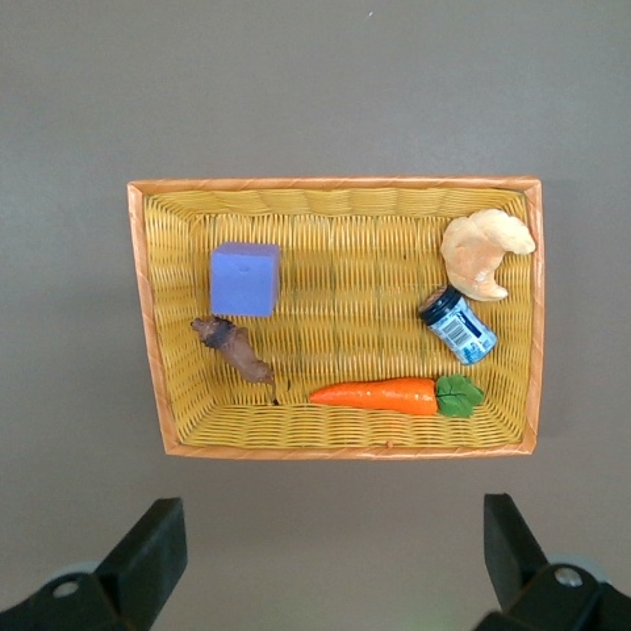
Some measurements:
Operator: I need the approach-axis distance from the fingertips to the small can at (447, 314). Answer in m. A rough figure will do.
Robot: 0.36 m
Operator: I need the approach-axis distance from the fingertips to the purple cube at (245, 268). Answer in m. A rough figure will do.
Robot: 0.34 m
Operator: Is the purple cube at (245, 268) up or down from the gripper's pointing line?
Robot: up
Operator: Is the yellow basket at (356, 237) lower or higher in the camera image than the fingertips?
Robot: higher
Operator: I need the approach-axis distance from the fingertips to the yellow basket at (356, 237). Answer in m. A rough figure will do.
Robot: 0.39 m
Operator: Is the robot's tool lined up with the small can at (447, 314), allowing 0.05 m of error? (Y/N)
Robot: N
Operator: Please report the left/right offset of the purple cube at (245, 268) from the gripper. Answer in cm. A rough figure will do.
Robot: 11 cm to the left
